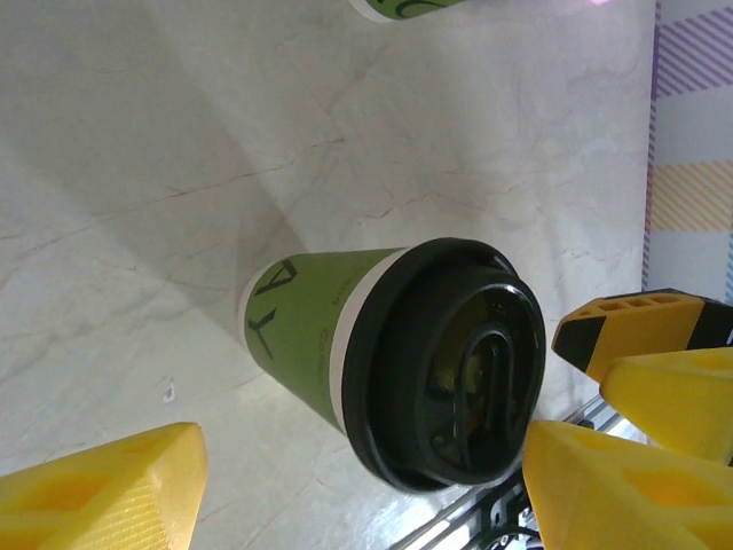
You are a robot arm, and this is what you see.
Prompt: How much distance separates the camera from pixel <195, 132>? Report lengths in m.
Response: 0.203m.

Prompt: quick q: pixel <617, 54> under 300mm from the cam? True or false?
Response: False.

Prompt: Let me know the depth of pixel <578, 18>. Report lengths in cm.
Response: 41.1cm.

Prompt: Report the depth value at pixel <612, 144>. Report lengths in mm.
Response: 484mm.

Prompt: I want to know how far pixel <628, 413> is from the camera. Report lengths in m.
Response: 0.144m.

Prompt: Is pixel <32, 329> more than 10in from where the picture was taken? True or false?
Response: False.

